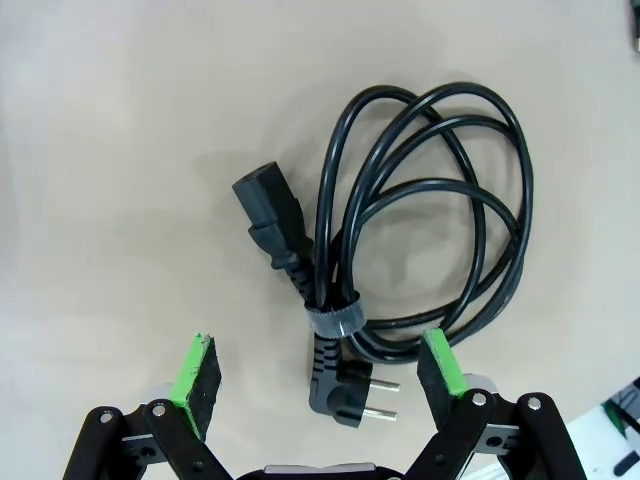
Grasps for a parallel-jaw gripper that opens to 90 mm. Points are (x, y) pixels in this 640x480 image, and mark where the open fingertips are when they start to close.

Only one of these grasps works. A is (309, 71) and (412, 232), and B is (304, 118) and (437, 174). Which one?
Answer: A

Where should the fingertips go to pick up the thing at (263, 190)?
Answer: [[428, 216], [490, 76]]

